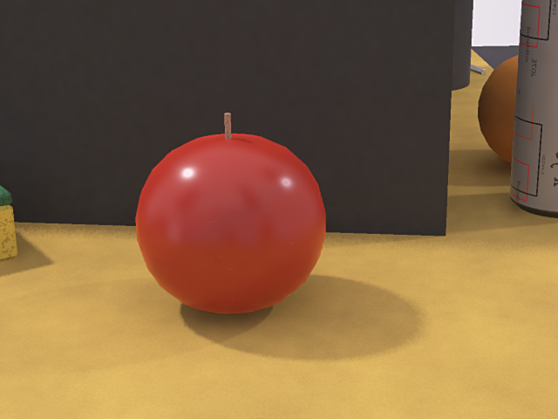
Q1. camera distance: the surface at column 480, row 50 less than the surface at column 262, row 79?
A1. no

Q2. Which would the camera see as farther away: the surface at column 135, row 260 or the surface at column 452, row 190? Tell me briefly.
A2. I think the surface at column 452, row 190.

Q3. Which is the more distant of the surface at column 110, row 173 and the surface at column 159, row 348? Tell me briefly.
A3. The surface at column 110, row 173, by depth.

